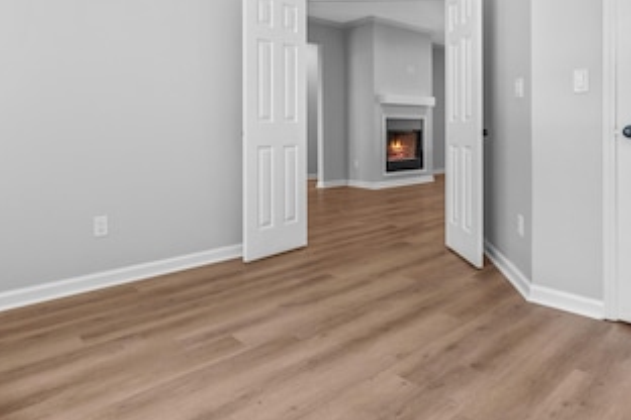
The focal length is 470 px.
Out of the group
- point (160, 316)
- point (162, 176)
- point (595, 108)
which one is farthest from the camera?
point (162, 176)

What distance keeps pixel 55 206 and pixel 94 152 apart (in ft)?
1.21

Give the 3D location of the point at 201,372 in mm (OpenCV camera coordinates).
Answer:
(-433, 600, 2027)

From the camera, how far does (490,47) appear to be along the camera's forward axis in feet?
10.4

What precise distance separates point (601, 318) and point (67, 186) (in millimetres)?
2981

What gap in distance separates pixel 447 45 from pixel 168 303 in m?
2.71

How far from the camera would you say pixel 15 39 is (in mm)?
2551

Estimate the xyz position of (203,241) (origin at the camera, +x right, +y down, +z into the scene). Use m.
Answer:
(-0.78, 0.17, 3.50)

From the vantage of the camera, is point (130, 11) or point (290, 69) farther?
point (290, 69)

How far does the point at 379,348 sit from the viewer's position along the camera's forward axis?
84.8 inches

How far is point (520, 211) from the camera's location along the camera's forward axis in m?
2.78

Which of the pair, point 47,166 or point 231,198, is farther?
point 231,198

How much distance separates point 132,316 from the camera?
8.66 feet

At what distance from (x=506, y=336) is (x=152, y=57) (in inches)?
104

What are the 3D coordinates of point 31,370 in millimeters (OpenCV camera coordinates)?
(-1116, 597, 2109)

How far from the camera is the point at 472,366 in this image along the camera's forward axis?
197 cm

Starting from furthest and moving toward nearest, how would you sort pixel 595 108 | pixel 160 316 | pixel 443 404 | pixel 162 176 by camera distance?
pixel 162 176 > pixel 160 316 > pixel 595 108 > pixel 443 404

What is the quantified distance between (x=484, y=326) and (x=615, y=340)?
559 millimetres

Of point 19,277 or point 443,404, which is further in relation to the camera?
point 19,277

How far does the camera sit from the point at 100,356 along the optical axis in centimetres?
221

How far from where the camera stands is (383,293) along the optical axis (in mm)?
2797

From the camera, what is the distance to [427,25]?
23.4 ft

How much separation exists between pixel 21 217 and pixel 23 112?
0.58m
